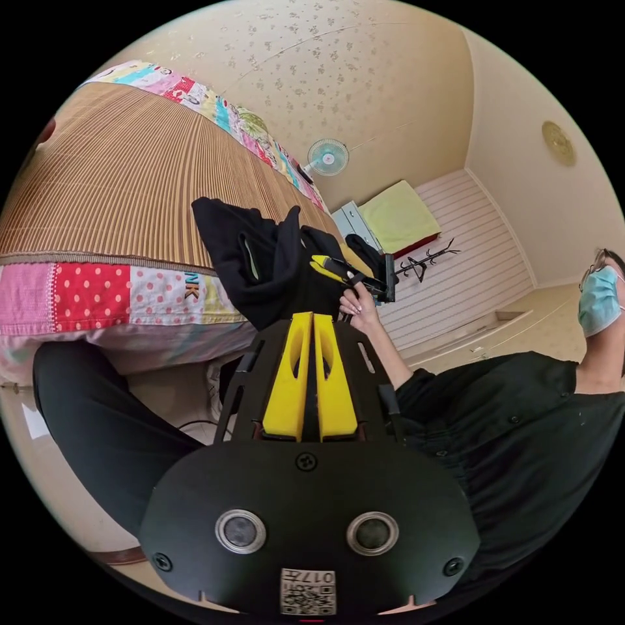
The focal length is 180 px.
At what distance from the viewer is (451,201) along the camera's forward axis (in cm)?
214.1

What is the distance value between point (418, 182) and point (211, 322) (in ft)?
11.720

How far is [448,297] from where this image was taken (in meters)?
2.357

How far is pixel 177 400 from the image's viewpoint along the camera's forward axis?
0.661m

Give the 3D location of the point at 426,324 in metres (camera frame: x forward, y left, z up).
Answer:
(2.544, -1.733, -0.073)

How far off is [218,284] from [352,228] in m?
2.592

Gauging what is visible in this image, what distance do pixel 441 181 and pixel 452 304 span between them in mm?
2123

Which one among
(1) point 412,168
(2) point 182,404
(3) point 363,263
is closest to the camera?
(2) point 182,404

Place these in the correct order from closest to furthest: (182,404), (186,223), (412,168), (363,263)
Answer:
(186,223) → (182,404) → (363,263) → (412,168)

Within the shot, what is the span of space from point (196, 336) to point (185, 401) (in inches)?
25.09

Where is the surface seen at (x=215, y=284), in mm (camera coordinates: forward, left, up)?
(296, 174, 62)

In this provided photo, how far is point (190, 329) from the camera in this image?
28.0 cm

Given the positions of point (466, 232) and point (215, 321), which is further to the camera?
point (466, 232)

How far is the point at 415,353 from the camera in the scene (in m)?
2.571

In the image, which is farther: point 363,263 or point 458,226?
point 458,226

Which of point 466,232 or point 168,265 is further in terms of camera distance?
point 466,232

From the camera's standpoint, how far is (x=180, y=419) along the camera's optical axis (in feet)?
2.066

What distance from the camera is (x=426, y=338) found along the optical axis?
255.9cm

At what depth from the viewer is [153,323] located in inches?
8.21

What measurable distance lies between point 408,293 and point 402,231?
0.943 metres

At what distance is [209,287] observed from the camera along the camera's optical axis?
11.11 inches

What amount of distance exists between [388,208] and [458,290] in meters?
1.621

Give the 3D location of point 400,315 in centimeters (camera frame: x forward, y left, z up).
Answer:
(270.9, -133.9, 6.9)
